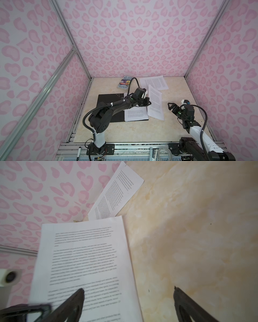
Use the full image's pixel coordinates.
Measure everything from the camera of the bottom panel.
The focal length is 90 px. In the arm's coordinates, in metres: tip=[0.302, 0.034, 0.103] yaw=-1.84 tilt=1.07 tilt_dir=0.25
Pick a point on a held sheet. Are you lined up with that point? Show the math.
Held sheet: at (86, 258)
Going straight down, the gripper lands at: (162, 289)
Offset right in the picture: about -0.156 m
Offset up in the picture: about 0.063 m
Picture right, in the arm's axes = (cos(yaw), sin(yaw)) = (cos(-1.84), sin(-1.84)) = (-0.266, -0.964)
Picture up, in the arm's axes = (-sin(yaw), cos(yaw)) = (0.964, -0.266)
Move = offset right * picture right + offset up * picture up = -0.156 * (-0.266, -0.964) + 0.063 * (0.964, -0.266) = (0.102, 0.134) m
Target = tip + move = (0.302, 0.034) + (0.102, 0.134) = (0.404, 0.168) m
Distance to move = sqrt(0.102^2 + 0.134^2) = 0.168 m
Lined up (within 0.02 m)? 0.168 >= 0.02, so no
